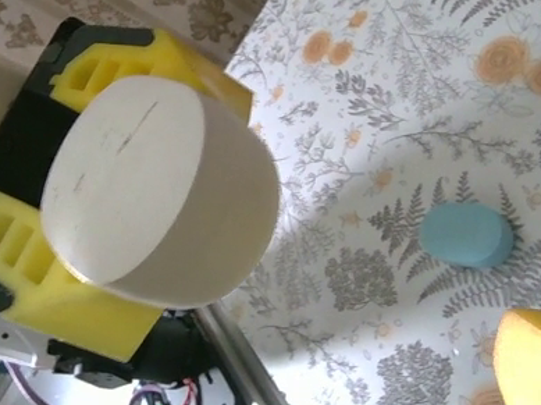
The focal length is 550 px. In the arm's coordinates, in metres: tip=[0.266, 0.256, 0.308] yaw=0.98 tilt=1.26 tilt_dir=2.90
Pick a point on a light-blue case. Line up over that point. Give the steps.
Light-blue case: at (466, 234)
Where the gripper would land: right of the image
Gap right in the image ≈ -0.061 m
Gap up in the image ≈ 0.138 m
Image right, in the arm's axes = (cos(yaw), sin(yaw)) = (cos(0.98), sin(0.98)) = (0.557, 0.830)
Image up, in the arm's axes = (-sin(yaw), cos(yaw)) = (-0.830, 0.557)
Move = gap right × image right + gap up × image up = -0.061 × (0.557, 0.830) + 0.138 × (-0.830, 0.557) = (-0.149, 0.026) m
Goal = tip + move = (0.266, 0.256) + (-0.149, 0.026) = (0.117, 0.282) m
Distance to move = √((-0.149)² + 0.026²) = 0.151 m
Lined up before moving (within 0.02 m)? 0.151 ≥ 0.02, so no
